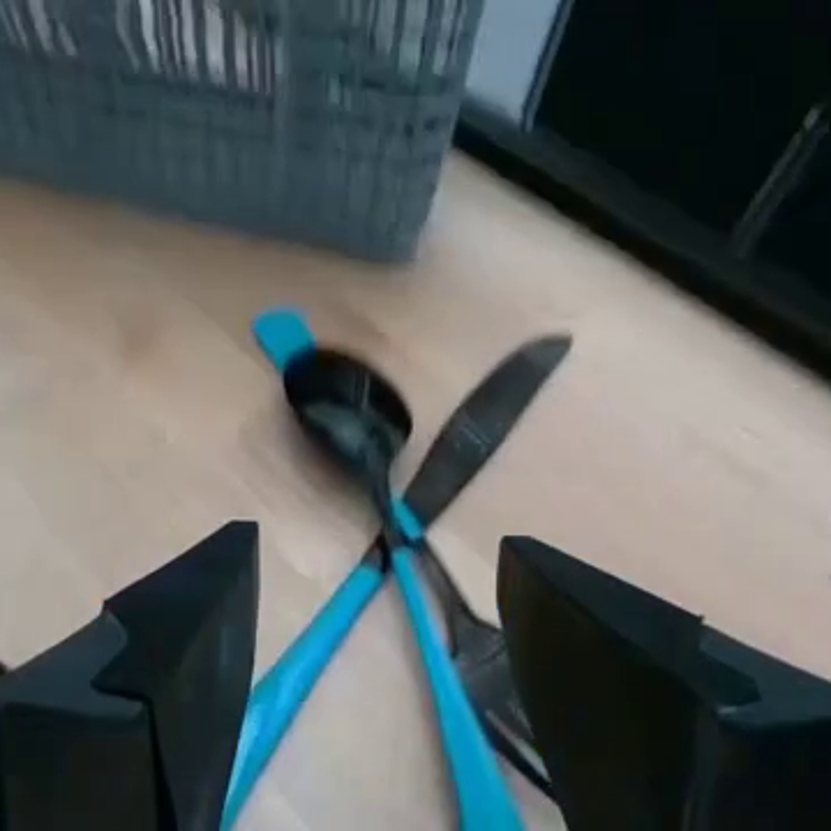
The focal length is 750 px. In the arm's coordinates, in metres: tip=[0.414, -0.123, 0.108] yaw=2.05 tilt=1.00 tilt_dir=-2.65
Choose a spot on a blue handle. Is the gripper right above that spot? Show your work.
Blue handle: at (474, 783)
Going straight down, the gripper lands at: (359, 748)
Offset right in the image: about 0.029 m
Offset up in the image: about -0.011 m
Image right, in the arm's axes = (cos(yaw), sin(yaw)) = (cos(2.05), sin(2.05)) = (-0.461, 0.887)
Image up, in the arm's axes = (-sin(yaw), cos(yaw)) = (-0.887, -0.461)
Move = offset right * image right + offset up * image up = 0.029 * (-0.461, 0.887) + (-0.011) * (-0.887, -0.461) = (-0.004, 0.031) m
New position = tip + move = (0.414, -0.123) + (-0.004, 0.031) = (0.410, -0.092) m
Length of the move = sqrt((-0.004)^2 + 0.031^2) = 0.031 m
Lined up (within 0.02 m)? 0.031 >= 0.02, so no
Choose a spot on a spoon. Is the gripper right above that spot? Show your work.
Spoon: at (349, 407)
Going straight down, the gripper lands at: (359, 748)
Offset right in the image: about -0.001 m
Offset up in the image: about 0.104 m
Image right, in the arm's axes = (cos(yaw), sin(yaw)) = (cos(2.05), sin(2.05)) = (-0.461, 0.887)
Image up, in the arm's axes = (-sin(yaw), cos(yaw)) = (-0.887, -0.461)
Move = offset right * image right + offset up * image up = -0.001 * (-0.461, 0.887) + 0.104 * (-0.887, -0.461) = (-0.092, -0.049) m
New position = tip + move = (0.414, -0.123) + (-0.092, -0.049) = (0.322, -0.172) m
Length of the move = sqrt((-0.092)^2 + (-0.049)^2) = 0.104 m
Lined up (within 0.02 m)? 0.104 >= 0.02, so no
